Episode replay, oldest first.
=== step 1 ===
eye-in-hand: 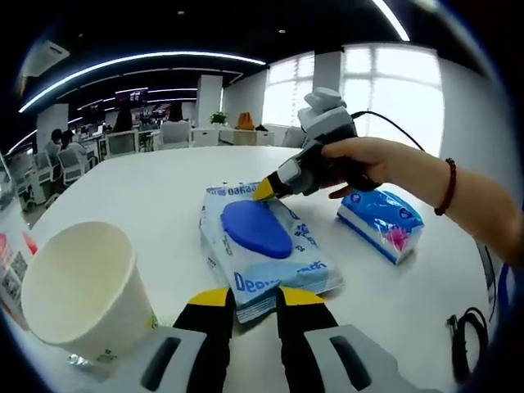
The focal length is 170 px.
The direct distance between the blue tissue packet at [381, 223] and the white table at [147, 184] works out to 45 centimeters.
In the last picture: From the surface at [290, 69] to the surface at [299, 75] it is 41 centimeters.
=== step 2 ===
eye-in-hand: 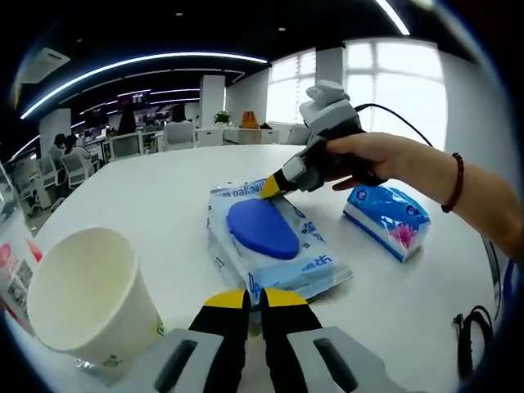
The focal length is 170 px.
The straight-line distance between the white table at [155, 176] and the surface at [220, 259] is 36 centimeters.
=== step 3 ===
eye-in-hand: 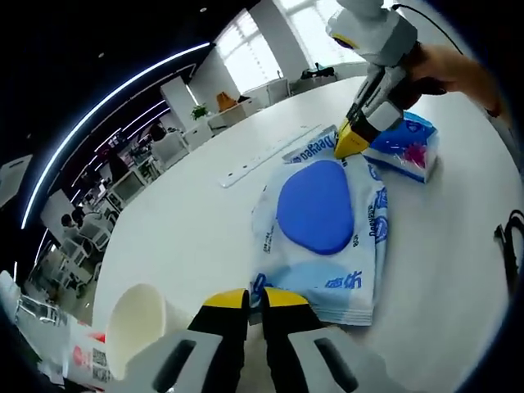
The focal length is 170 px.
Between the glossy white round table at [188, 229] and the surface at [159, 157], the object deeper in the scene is the surface at [159, 157].
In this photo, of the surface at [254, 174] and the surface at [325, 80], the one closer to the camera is the surface at [254, 174].
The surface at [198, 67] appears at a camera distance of 375 centimeters.
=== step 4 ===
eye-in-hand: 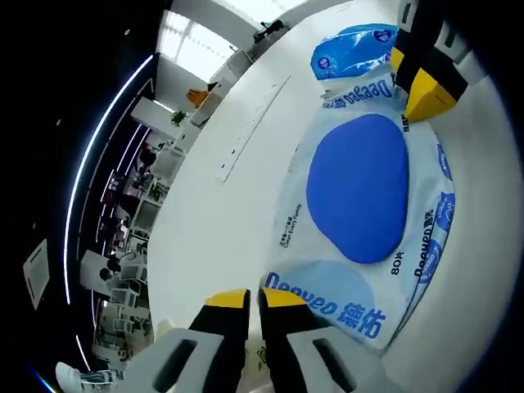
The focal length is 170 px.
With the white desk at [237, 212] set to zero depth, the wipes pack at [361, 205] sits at -14 centimeters.
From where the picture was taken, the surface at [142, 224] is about 210 centimeters away.
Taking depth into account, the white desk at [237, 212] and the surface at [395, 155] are 19 centimeters apart.
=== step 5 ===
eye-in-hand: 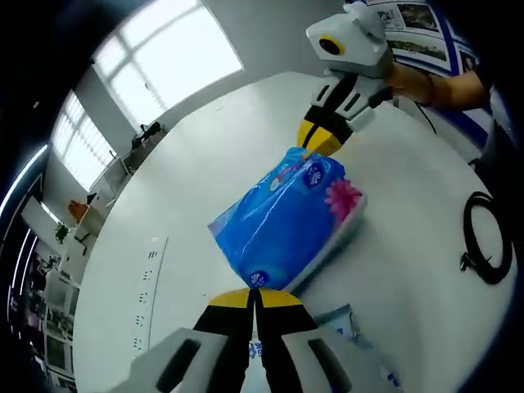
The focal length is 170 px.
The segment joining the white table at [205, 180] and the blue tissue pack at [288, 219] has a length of 28 centimeters.
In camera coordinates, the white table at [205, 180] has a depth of 36 centimeters.
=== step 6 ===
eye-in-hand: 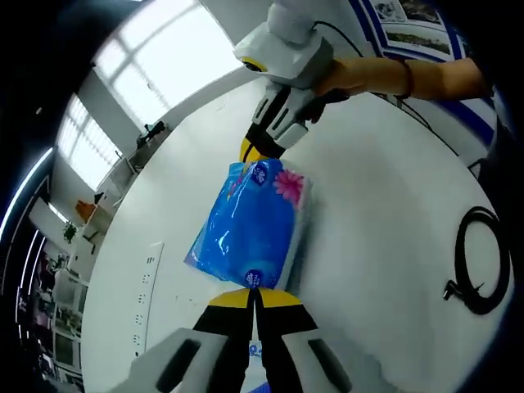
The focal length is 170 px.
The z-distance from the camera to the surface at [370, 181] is 18 centimeters.
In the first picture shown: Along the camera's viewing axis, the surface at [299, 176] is 22 centimeters out.
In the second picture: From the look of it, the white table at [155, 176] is 40 centimeters from the camera.
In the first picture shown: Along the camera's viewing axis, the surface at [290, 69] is 307 centimeters out.
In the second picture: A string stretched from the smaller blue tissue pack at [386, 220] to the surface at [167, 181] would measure 44 centimeters.
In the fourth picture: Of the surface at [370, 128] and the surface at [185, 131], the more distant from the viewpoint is the surface at [185, 131].
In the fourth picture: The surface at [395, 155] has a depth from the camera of 8 centimeters.
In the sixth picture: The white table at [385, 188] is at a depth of 17 centimeters.
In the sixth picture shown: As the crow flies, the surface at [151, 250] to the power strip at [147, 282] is 8 centimeters.
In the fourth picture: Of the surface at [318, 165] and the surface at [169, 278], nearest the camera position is the surface at [318, 165].
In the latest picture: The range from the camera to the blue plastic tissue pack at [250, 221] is 13 centimeters.
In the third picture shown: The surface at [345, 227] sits 12 centimeters from the camera.
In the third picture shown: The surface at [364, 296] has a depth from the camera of 8 centimeters.
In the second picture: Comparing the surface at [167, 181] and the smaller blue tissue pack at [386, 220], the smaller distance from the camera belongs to the smaller blue tissue pack at [386, 220].
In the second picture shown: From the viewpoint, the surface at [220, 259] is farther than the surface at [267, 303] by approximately 8 centimeters.
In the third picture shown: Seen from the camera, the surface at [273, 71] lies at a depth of 258 centimeters.
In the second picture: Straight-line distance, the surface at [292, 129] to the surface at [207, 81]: 380 centimeters.
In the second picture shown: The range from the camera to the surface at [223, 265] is 15 centimeters.
